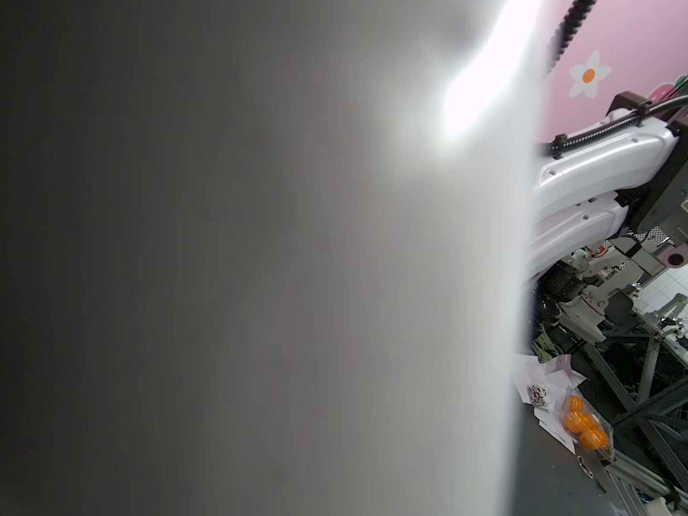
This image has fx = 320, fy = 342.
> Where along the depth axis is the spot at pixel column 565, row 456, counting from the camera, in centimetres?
It's roughly 47.2 centimetres from the lens.
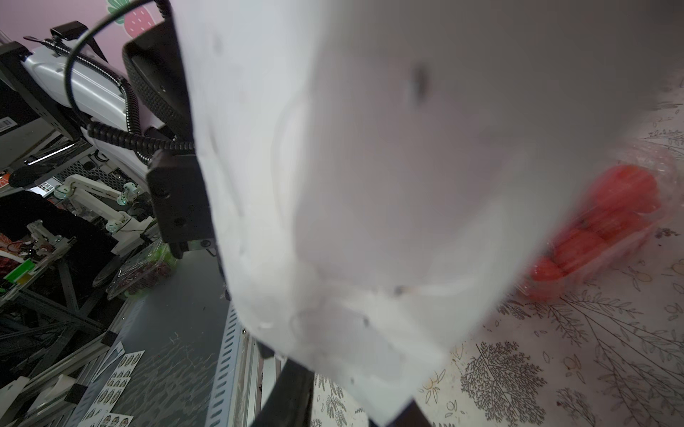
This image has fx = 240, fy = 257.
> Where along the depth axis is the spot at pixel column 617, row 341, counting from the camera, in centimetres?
It's roughly 18.9 centimetres from the lens.
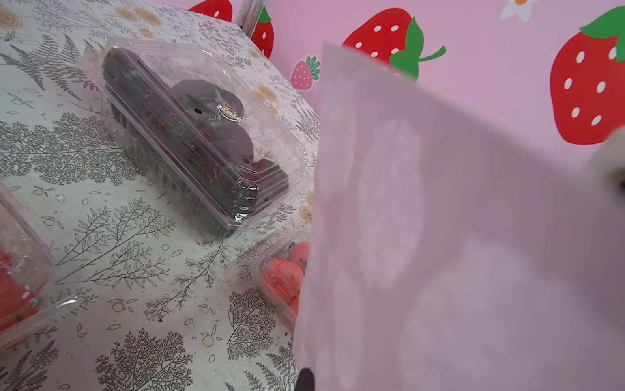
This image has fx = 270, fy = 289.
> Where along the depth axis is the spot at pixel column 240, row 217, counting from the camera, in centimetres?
It's roughly 24.4 centimetres from the lens.
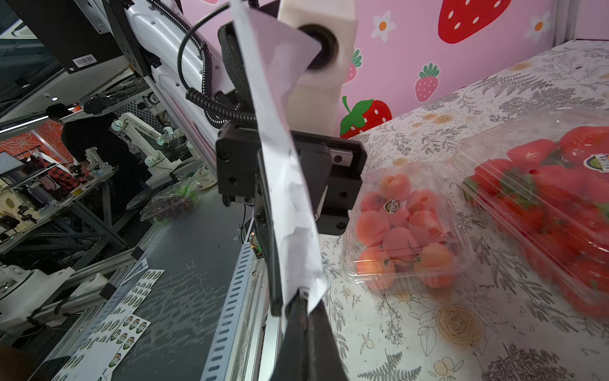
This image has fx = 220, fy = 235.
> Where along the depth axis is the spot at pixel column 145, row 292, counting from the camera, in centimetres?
It's roughly 50.8 centimetres from the lens.
